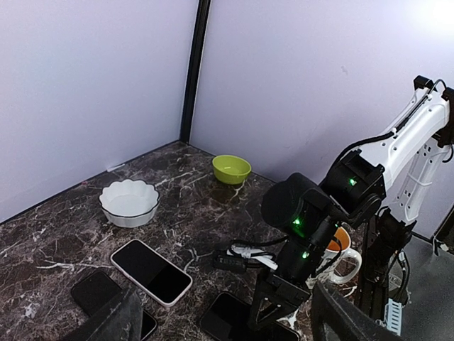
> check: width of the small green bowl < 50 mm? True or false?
False.
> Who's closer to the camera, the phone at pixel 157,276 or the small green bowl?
The phone.
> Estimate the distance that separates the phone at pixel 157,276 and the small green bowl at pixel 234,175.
About 355 mm.
